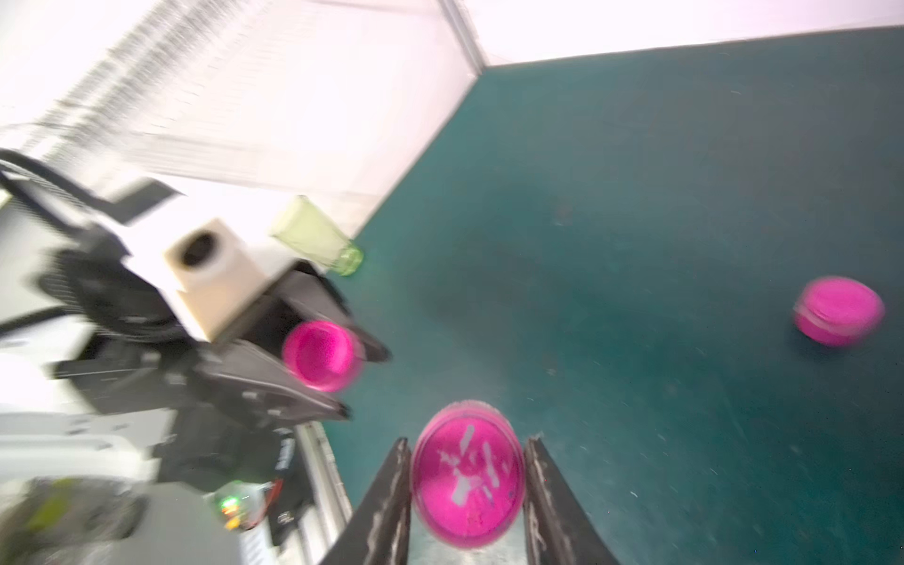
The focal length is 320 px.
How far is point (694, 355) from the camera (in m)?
0.271
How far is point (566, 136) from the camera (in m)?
0.498
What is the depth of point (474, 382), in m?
0.361
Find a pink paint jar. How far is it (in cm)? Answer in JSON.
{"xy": [469, 456], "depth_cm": 8.7}
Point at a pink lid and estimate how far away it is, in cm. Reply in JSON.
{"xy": [321, 350], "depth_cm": 17.7}
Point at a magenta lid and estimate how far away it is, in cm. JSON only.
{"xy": [836, 299], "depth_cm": 21.2}
